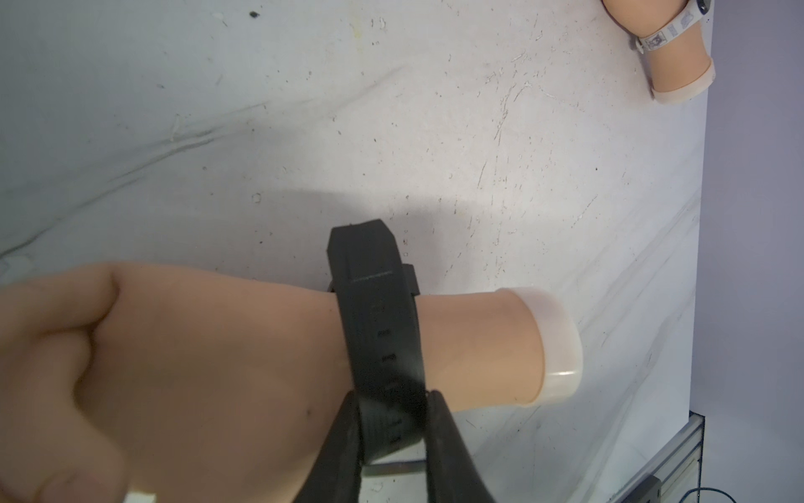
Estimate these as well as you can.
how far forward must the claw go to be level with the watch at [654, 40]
approximately 27 centimetres
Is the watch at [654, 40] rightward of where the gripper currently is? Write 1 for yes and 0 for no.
1
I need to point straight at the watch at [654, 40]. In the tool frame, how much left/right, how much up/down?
26 centimetres to the right, then 13 centimetres up
